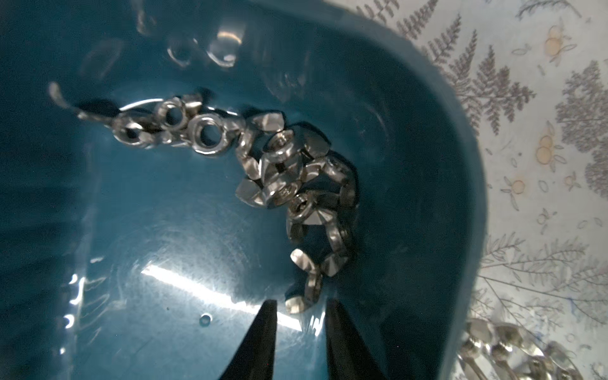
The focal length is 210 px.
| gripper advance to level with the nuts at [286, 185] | 3.1 centimetres |
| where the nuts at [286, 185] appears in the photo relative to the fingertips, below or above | above |
